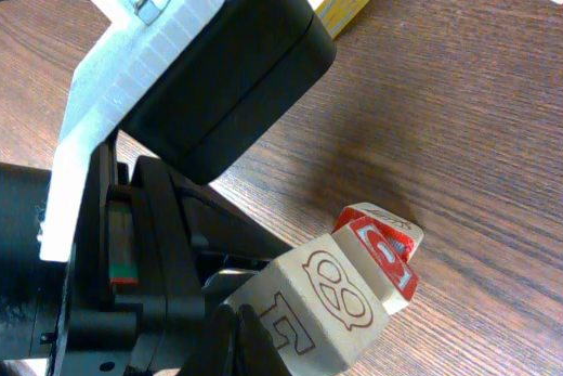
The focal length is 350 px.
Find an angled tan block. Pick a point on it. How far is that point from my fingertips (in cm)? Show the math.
Where the fingertips would meet: at (232, 322), depth ≈ 9.5 cm
Angled tan block: at (312, 298), depth ≈ 9.0 cm
Forward = object depth − fingertip depth = 9.0 − 9.5 = -0.5 cm
Right of the fingertips ≈ 2.1 cm
Down from the fingertips ≈ -0.8 cm
Straight-line distance = √(forward² + right² + down²) = √((-0.5)² + 2.1² + (-0.8)²) = 2.3 cm
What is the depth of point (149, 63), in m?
0.07
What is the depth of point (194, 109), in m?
0.08
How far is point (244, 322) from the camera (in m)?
0.08
